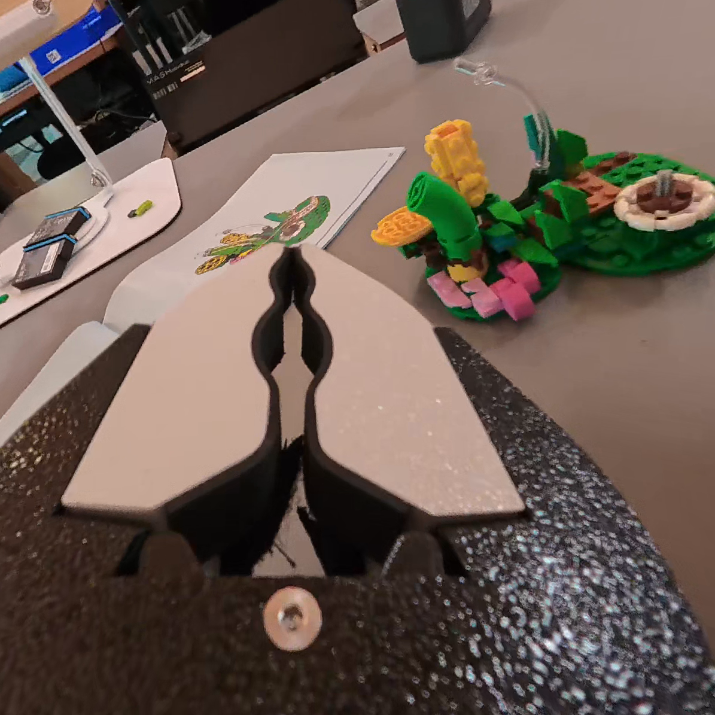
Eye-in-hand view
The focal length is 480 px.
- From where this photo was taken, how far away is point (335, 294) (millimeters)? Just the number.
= 104
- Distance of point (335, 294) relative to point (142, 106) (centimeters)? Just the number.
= 202.9
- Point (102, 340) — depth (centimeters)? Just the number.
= 27.6
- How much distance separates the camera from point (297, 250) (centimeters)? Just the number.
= 11.7
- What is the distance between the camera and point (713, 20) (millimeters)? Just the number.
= 272
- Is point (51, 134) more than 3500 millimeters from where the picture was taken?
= no
